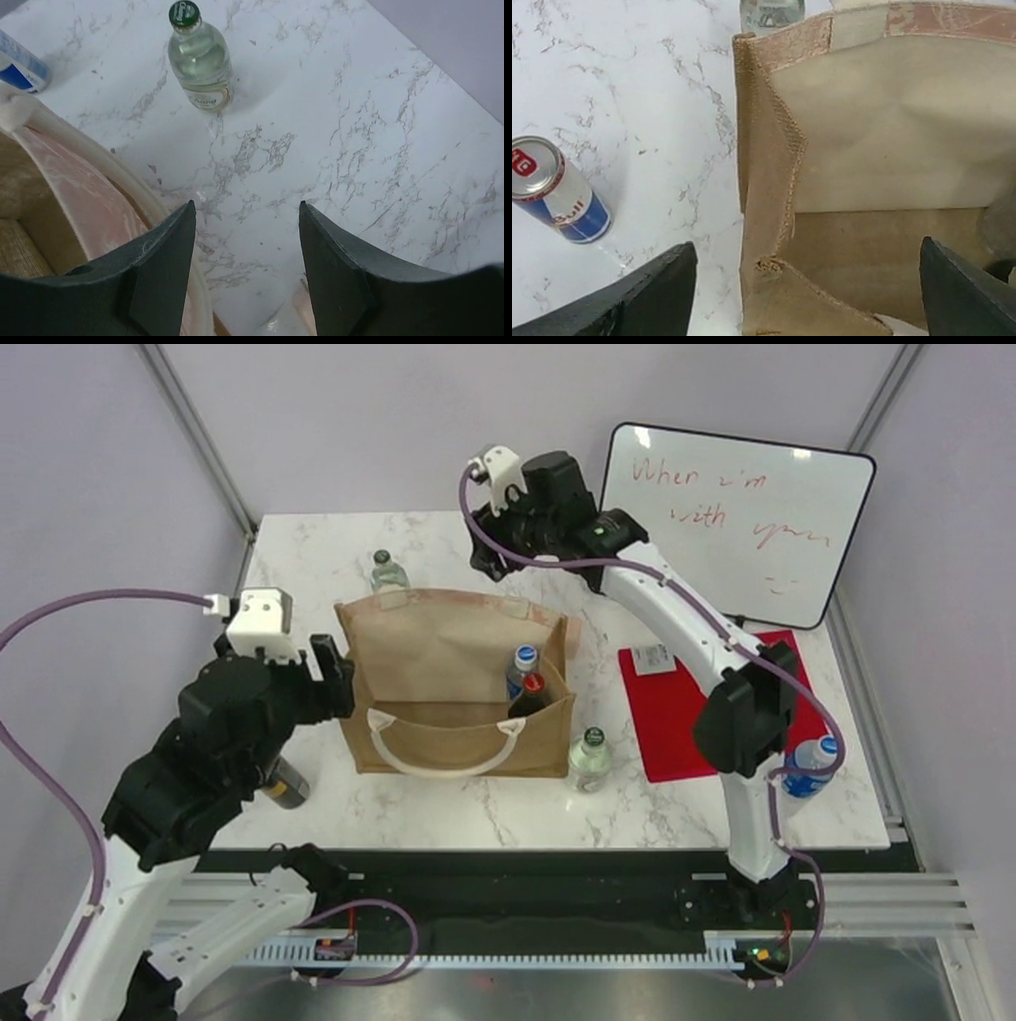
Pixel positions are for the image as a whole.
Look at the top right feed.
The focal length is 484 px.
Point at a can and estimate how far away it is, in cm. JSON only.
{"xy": [549, 190], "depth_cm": 36.1}
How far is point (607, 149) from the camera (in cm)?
51.2
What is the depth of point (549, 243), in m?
0.472
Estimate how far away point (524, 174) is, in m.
0.358
